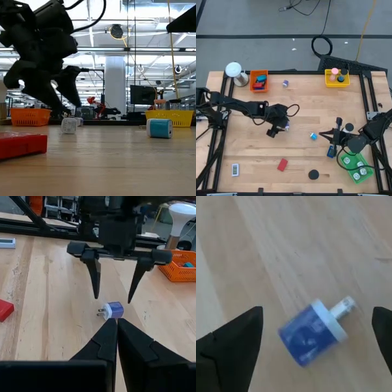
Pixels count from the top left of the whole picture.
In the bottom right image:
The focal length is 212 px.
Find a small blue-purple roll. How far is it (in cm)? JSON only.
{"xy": [312, 332], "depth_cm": 12.5}
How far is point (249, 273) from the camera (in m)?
0.18
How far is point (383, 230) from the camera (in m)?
0.16
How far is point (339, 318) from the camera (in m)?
0.15
